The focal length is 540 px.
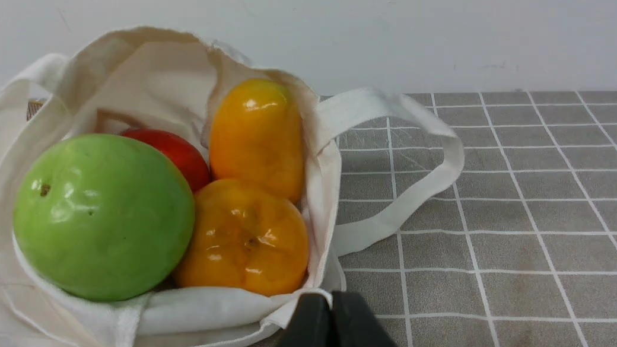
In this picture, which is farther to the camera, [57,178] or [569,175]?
[569,175]

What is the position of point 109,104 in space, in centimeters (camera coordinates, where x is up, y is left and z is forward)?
(4.0, 11.5, 31.1)

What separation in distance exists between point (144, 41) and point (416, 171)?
0.738 ft

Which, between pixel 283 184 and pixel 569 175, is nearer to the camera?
pixel 283 184

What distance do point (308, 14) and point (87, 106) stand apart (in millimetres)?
275

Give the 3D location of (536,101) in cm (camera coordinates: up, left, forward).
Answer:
(7.1, -22.3, 53.2)

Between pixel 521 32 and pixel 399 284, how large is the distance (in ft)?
1.050

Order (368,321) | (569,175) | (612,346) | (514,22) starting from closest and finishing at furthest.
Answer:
(368,321) → (612,346) → (569,175) → (514,22)

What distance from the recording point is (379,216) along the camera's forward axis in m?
0.347

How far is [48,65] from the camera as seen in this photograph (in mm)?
274

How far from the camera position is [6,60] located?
0.549 m

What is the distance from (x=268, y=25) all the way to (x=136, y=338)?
0.356m

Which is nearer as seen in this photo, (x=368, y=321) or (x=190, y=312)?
(x=368, y=321)

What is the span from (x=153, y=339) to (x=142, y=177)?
77 millimetres

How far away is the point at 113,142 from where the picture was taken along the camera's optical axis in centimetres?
24.6

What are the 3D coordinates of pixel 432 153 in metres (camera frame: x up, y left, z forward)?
(0.016, -0.102, 0.445)

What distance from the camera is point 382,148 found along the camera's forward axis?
1.479 ft

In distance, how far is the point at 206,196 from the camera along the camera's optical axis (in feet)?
0.896

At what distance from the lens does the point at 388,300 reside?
31.0 cm

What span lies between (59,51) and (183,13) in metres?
0.137

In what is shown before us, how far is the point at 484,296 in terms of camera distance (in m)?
0.314

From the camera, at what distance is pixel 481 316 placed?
0.987 ft

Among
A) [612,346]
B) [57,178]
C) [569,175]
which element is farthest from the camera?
[569,175]
